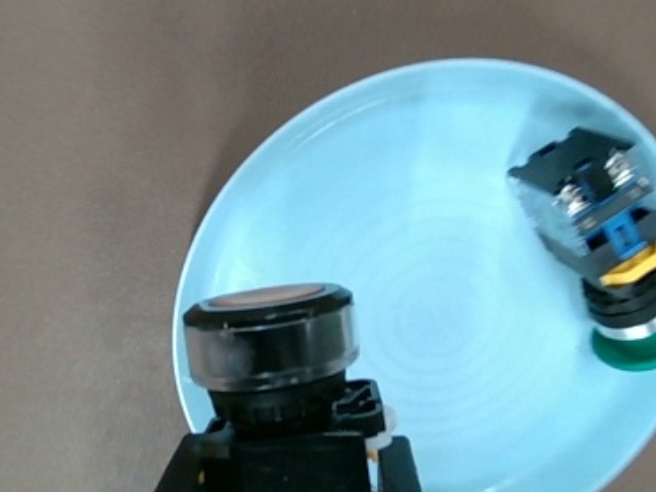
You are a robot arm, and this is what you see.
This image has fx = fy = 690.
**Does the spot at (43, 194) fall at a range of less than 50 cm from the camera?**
yes

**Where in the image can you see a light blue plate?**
(424, 277)

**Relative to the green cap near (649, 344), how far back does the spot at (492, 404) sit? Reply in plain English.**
Looks like 3.6 cm.

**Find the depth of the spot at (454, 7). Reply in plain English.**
Close to 21.3 cm.

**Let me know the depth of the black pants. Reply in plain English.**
I can't tell, because I don't see any black pants.

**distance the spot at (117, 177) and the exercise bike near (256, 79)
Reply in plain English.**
This photo doesn't show any exercise bike.

